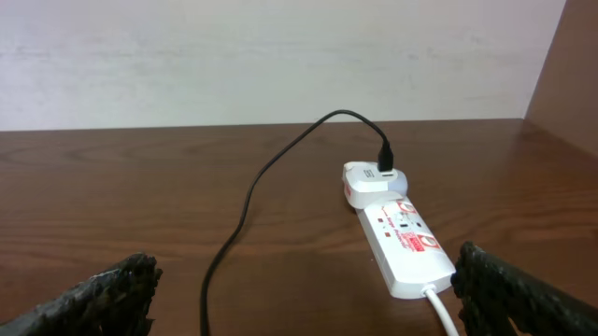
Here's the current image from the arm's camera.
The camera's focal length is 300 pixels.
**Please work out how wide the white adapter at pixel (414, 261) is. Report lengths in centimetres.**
6.5 centimetres

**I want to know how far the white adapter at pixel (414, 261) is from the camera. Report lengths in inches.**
11.1 inches

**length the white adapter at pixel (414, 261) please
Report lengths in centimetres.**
15.6 centimetres

